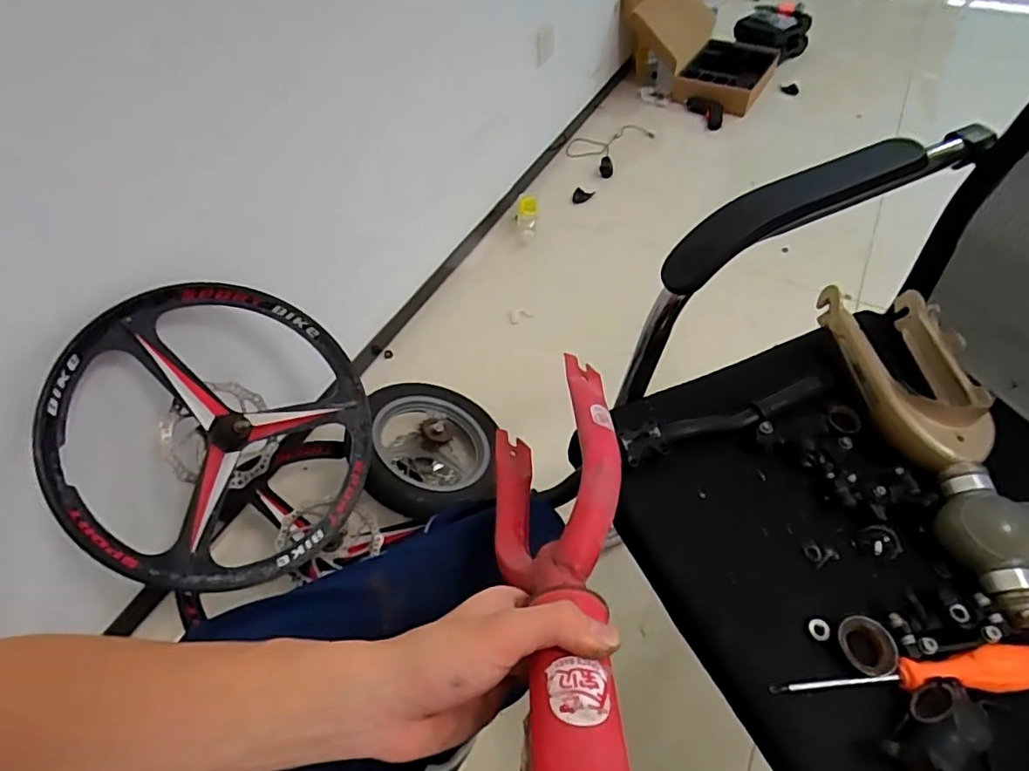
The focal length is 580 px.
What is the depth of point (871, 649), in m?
0.446
